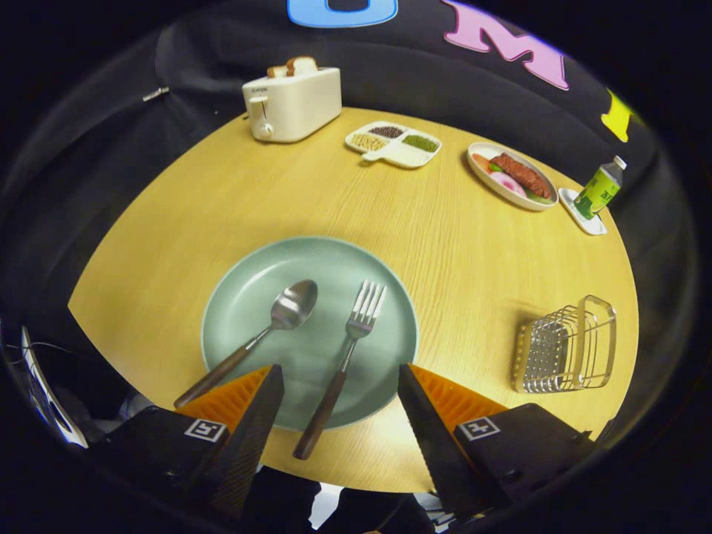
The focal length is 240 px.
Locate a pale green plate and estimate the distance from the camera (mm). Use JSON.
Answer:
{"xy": [249, 297], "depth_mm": 221}

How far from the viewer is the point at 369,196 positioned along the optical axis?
0.317 meters

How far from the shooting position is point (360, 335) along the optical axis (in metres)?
0.209

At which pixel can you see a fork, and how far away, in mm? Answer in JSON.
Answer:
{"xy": [362, 311], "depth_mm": 222}

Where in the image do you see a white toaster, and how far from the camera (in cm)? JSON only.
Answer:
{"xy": [292, 104], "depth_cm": 31.1}

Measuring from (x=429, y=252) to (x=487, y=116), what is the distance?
1.883ft

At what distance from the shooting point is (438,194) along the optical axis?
329 mm

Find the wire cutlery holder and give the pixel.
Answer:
(564,346)

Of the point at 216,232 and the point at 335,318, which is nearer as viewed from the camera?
the point at 335,318

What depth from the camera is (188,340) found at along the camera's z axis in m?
0.201

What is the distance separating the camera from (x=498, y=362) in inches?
7.87

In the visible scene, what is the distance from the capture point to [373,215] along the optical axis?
0.972 feet

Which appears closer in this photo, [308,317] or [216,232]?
[308,317]

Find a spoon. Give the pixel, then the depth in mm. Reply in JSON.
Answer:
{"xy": [290, 308], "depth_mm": 215}

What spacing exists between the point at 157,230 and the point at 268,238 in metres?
0.202

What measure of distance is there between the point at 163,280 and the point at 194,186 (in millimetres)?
207

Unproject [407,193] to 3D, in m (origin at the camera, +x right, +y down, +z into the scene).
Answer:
(0.073, -0.120, 0.325)

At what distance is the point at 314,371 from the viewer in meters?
0.192

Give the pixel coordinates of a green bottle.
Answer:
[599,189]

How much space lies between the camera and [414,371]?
133 millimetres

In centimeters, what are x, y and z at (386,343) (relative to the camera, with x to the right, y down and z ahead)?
(2.8, 7.8, 20.6)

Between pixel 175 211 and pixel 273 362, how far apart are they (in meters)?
0.312

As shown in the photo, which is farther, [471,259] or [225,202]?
[225,202]
